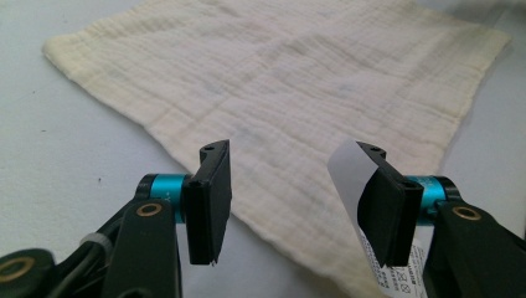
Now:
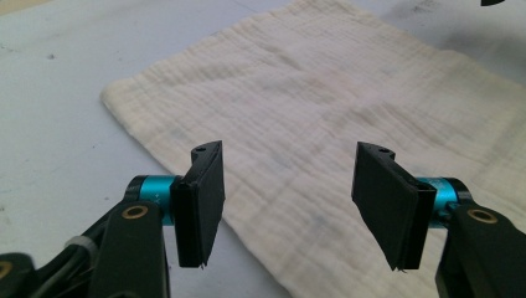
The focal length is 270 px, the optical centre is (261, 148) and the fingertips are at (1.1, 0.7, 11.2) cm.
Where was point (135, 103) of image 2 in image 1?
[75, 53]
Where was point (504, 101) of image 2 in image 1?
[434, 29]
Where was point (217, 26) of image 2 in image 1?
out of view
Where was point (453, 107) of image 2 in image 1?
[385, 37]
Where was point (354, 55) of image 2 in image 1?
[293, 3]
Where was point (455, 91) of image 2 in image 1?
[389, 25]
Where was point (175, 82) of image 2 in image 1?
[117, 35]
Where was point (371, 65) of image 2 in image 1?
[310, 9]
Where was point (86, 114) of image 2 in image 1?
[26, 64]
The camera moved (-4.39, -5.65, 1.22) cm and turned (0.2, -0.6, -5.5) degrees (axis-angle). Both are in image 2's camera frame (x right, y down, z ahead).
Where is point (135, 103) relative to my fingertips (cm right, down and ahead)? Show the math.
Match in image 1: (75, 53)
Lens distortion: small
With the camera's turn undone = (75, 53) rotated by (-0.2, 0.6, 5.5) degrees = (89, 38)
Disparity in y = 38 - 103 = -65 px
Pixels from centre = 38 - 148 = -110 px
Depth = (focal length * move down - pixels from centre * move ahead) / disparity = (270 * (-5.65) - (-110) * 1.22) / (-65) = (-1525.5 - (-134.2)) / (-65) = -1391.3 / (-65) = 21.4 cm
Right of the camera: about -10.2 cm
Down from the camera: about -3.6 cm
Offset = (right, down, depth) - fingertips = (-10.2, -3.6, 21.4) - (1.1, 0.7, 11.2) = (-11.3, -4.3, 10.2) cm
Between the fingers? no
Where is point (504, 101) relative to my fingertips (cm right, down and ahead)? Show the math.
Match in image 1: (434, 29)
Lens distortion: small
With the camera's turn undone = (434, 29) rotated by (-0.2, 0.6, 5.5) degrees = (448, 47)
Disparity in x = 448 - 504 = -56 px
Pixels from centre = 448 - 261 = 187 px
Depth = (focal length * move right - pixels from centre * move ahead) / disparity = (270 * (-4.39) - 187 * 1.22) / (-56) = (-1185.3 - 228.14) / (-56) = -1413.44 / (-56) = 25.2 cm
Right of the camera: about 22.9 cm
Down from the camera: about -4.5 cm
Offset = (right, down, depth) - fingertips = (22.9, -4.5, 25.2) - (1.1, 0.7, 11.2) = (21.8, -5.2, 14.0) cm
Between the fingers? no
